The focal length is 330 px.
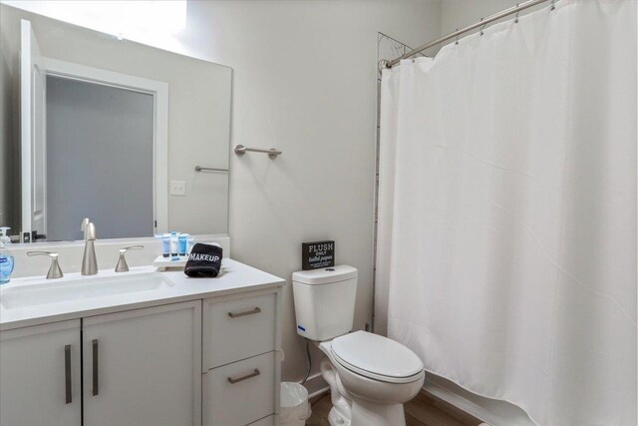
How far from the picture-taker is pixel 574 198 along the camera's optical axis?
1.29m

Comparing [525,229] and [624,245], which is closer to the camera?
[624,245]

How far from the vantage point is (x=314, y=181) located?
6.23 ft

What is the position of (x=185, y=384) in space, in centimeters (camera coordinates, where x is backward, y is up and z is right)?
(-104, -54, -42)

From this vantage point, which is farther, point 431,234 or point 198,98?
point 431,234

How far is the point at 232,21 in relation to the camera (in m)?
1.55

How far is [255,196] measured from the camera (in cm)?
167

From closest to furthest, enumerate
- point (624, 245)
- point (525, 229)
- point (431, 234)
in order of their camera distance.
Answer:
1. point (624, 245)
2. point (525, 229)
3. point (431, 234)

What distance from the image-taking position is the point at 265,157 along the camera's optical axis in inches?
66.7

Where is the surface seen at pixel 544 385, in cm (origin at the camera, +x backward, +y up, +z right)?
(-135, -70, 92)

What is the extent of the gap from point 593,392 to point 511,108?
1.18 m

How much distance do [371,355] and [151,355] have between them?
912mm

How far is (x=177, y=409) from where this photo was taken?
1.02 meters

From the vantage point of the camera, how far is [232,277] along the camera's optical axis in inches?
48.6

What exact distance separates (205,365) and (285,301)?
2.55 feet

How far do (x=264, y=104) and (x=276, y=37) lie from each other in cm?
36

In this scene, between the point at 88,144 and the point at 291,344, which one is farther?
the point at 291,344

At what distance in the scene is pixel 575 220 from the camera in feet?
4.23

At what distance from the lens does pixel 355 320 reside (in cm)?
213

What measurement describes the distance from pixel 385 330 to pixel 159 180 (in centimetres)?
162

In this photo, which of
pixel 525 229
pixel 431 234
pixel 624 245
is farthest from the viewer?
pixel 431 234

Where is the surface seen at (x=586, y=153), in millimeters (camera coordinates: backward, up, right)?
(-1271, 229, 1024)

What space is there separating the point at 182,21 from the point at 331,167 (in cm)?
102
